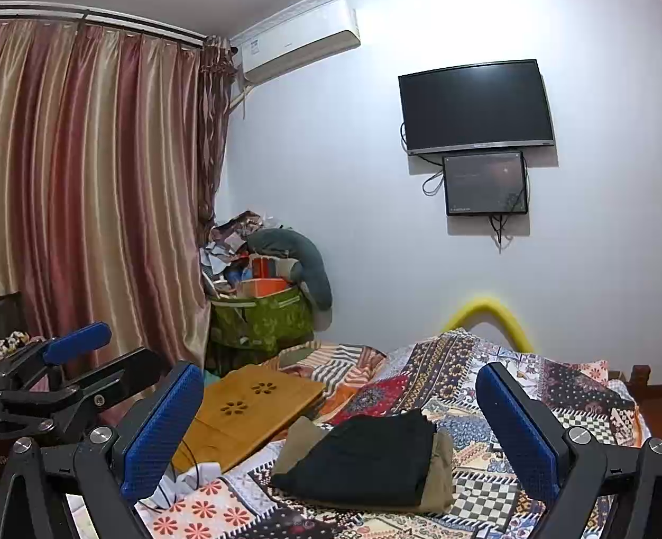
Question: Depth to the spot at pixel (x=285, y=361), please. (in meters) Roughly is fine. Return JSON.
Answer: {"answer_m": 1.21}

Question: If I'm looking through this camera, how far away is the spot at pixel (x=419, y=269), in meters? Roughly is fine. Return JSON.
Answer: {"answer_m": 1.64}

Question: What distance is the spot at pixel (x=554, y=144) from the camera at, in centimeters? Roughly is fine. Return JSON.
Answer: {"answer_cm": 117}

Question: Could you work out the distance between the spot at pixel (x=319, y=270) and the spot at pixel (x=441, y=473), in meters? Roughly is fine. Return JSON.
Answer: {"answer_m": 1.49}

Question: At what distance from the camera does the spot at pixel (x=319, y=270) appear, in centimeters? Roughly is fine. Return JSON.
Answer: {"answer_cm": 184}

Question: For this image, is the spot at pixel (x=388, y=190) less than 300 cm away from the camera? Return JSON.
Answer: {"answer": true}

